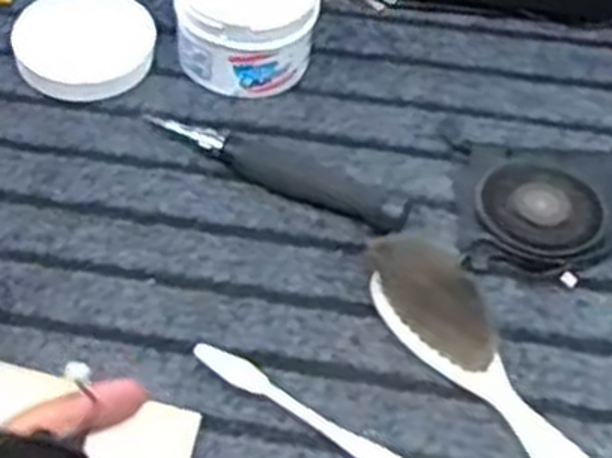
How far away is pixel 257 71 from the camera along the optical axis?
59.6 centimetres

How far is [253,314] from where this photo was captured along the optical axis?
52.3 centimetres

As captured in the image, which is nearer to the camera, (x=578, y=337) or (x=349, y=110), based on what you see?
(x=578, y=337)

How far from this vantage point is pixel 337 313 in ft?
1.73

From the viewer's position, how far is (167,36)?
627 millimetres

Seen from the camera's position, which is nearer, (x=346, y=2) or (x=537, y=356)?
(x=537, y=356)

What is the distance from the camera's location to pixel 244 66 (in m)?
0.59

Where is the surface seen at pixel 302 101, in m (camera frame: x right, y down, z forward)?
(-0.002, -0.070, 0.614)

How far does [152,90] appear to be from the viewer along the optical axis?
612 mm

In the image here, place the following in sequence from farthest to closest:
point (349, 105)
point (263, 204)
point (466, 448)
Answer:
point (349, 105) → point (263, 204) → point (466, 448)

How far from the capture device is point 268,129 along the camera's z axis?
598mm

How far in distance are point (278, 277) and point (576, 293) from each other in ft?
0.45

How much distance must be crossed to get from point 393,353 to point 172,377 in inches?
3.92

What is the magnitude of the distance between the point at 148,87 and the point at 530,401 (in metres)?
0.26

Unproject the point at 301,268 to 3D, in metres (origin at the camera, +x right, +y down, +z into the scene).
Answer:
(-0.003, 0.019, 0.542)

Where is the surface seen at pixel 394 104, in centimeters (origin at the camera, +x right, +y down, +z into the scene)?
(4.8, -6.8, 62.2)

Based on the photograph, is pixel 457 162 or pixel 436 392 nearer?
pixel 436 392

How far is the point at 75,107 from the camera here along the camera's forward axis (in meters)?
0.60

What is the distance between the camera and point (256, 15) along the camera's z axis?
588 millimetres

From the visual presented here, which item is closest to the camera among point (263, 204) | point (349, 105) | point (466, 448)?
point (466, 448)

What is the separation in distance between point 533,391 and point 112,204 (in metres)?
0.21

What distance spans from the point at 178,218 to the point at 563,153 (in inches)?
8.11

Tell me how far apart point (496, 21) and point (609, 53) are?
6.4 cm
